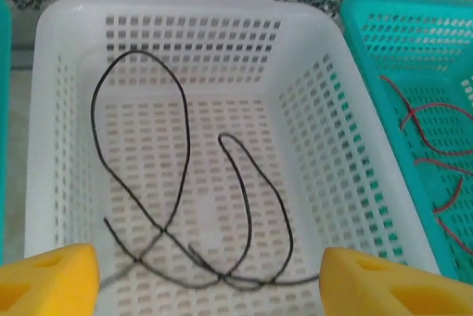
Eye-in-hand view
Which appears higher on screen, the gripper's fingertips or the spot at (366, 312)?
the gripper's fingertips

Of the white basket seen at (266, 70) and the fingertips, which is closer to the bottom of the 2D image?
the fingertips

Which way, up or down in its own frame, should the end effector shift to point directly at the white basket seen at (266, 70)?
down

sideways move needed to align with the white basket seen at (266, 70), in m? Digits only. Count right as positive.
0.062

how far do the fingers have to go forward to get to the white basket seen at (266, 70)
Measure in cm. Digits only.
31.2

